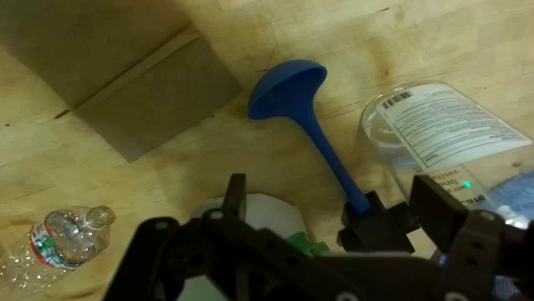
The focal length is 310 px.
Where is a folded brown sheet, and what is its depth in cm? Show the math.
Location: (160, 100)
Endpoints: (141, 74), (178, 134)
Apparent size = sqrt((178 - 141)**2 + (134 - 74)**2) = 70 px
Real size ~ 7.5 cm
Depth = focal length * real size / apparent size = 310 * 7.5 / 70 = 33.2 cm
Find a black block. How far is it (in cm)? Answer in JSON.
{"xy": [375, 234], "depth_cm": 37.4}
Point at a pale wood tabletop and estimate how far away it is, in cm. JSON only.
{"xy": [196, 175], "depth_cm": 38.4}
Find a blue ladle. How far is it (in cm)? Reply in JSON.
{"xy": [315, 131], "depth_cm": 33.6}
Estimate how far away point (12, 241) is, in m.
0.441
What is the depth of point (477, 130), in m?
0.212
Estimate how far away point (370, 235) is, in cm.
37.5
